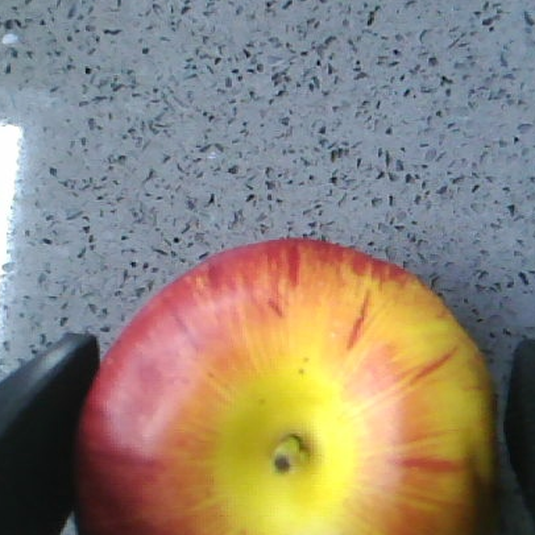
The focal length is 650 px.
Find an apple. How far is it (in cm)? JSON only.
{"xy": [291, 406], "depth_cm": 9.9}
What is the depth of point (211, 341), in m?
0.101
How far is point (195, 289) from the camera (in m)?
0.108
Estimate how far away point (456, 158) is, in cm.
16.8
